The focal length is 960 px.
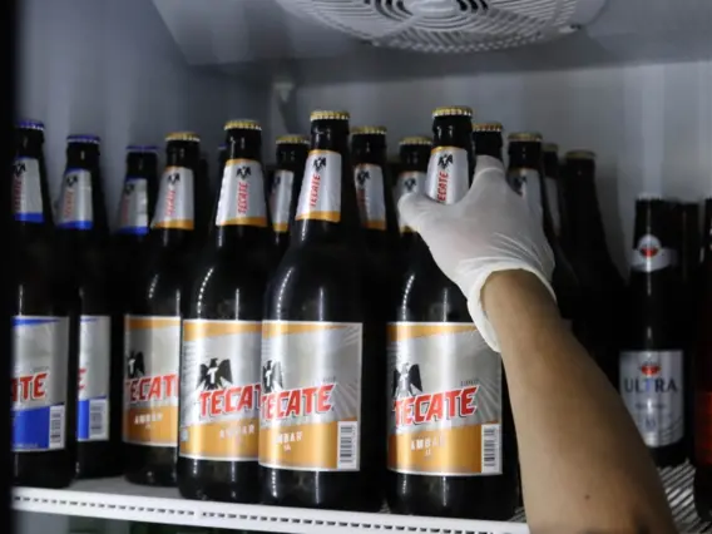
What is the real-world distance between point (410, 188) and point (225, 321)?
1.01ft

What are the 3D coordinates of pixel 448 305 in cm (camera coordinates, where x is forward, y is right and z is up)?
(97, 9, -4)

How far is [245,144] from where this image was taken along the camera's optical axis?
1.13 m

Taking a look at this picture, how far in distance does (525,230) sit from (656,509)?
337 millimetres

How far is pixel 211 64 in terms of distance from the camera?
145cm

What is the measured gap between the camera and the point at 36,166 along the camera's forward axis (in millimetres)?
1155

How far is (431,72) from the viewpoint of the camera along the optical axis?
56.2 inches

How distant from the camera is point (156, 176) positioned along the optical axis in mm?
1319

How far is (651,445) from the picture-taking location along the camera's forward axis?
3.82 feet

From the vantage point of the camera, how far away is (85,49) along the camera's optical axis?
1.25m

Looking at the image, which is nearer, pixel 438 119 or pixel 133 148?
pixel 438 119

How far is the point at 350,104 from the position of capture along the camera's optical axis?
147 centimetres

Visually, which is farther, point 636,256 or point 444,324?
point 636,256

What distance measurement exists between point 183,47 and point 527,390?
0.81m

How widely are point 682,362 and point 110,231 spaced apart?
78cm

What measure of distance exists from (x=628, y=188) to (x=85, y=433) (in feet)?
2.61

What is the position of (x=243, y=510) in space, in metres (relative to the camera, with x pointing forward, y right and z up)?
(0.96, -0.11, -0.24)

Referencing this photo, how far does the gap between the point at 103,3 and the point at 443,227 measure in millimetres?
605

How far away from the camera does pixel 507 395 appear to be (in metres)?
0.99

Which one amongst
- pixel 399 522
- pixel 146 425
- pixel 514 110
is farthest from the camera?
pixel 514 110

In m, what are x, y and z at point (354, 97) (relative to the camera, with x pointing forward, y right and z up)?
(1.48, 0.00, 0.26)

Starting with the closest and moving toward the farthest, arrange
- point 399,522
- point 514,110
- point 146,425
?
point 399,522
point 146,425
point 514,110
